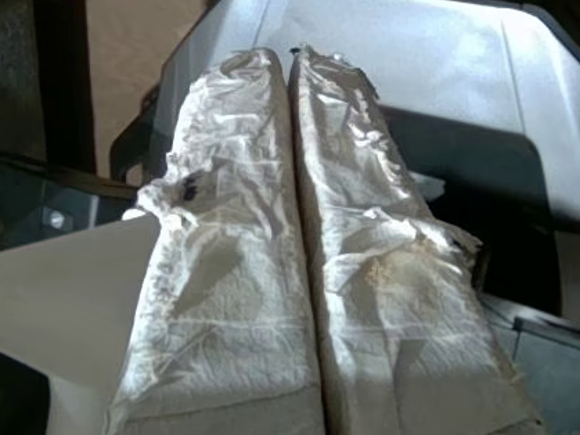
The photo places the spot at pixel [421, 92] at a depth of 70.3 cm.
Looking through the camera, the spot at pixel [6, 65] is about 105.4 cm away.
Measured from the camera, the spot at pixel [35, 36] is 112.2 cm away.
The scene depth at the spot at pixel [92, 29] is 116.1 cm.
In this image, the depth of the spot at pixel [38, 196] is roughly 66.2 cm.
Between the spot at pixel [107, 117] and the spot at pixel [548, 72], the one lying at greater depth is the spot at pixel [107, 117].
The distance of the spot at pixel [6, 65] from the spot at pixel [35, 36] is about 8.5 cm.
